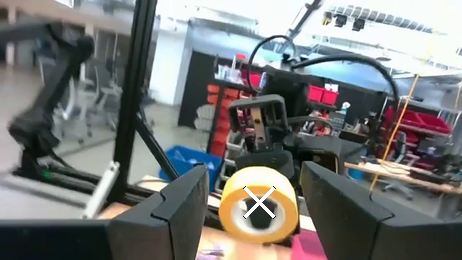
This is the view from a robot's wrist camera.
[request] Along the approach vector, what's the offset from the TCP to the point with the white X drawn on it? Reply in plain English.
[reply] The approach-axis offset between the TCP and the point with the white X drawn on it is 6.8cm.
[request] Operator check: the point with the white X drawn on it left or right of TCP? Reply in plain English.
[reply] From the hand's current position, the point with the white X drawn on it is to the right.
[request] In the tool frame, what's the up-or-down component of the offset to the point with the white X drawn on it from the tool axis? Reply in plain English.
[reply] The up/down offset of the point with the white X drawn on it from the tool axis, in the gripper frame, is 6.9cm down.
